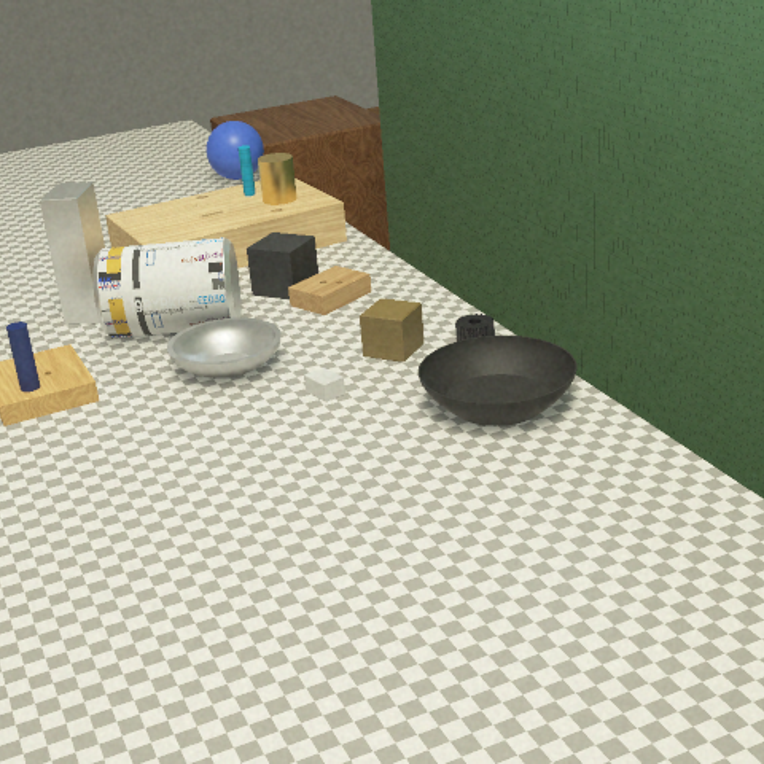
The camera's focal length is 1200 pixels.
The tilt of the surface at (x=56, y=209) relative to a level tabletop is 90 degrees.
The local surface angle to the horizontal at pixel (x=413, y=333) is 90 degrees.
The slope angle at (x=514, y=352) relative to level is 55 degrees.
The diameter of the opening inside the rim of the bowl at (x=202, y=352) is 3 inches.
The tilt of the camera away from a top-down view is 64 degrees.
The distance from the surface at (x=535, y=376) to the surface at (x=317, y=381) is 6 inches.
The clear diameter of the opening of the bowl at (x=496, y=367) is 4 inches.
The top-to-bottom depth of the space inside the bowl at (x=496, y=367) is 1 inch.
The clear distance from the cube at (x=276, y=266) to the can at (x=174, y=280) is 1 inch.
